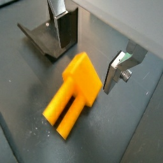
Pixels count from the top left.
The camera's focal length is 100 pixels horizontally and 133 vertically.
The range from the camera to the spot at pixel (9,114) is 18.9 centimetres.
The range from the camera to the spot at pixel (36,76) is 23.0 centimetres.
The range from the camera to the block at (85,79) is 16.9 centimetres.
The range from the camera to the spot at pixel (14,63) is 24.4 centimetres.
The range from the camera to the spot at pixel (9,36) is 28.9 centimetres.
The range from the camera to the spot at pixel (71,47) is 27.5 centimetres.
